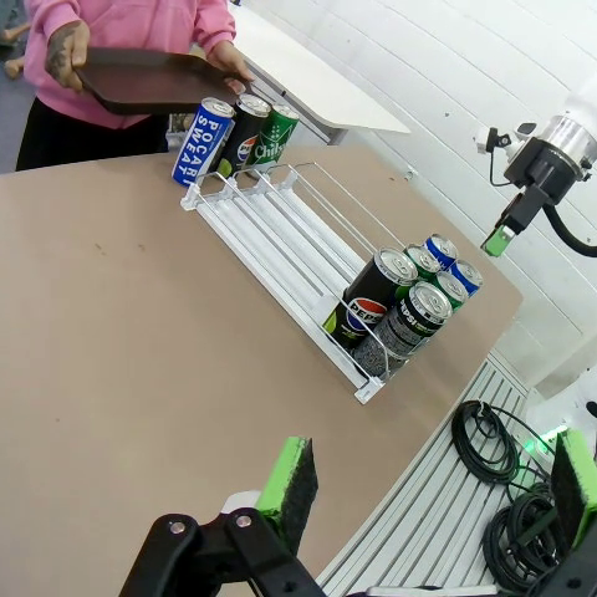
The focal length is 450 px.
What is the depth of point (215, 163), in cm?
66.9
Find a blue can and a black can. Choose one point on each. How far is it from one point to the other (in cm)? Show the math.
Blue can: pixel (460, 268), depth ≈ 62.5 cm
Black can: pixel (253, 111), depth ≈ 62.2 cm
Gap across the image ≈ 38.7 cm
Depth gap = 62.5 - 62.2 = 0.3 cm
Distance = sqrt(gap across the image^2 + depth gap^2) = sqrt(38.7^2 + 0.3^2) = 38.7 cm
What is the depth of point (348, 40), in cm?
202.0
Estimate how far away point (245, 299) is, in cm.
54.7
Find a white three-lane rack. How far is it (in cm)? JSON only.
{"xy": [289, 230], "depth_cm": 69.1}
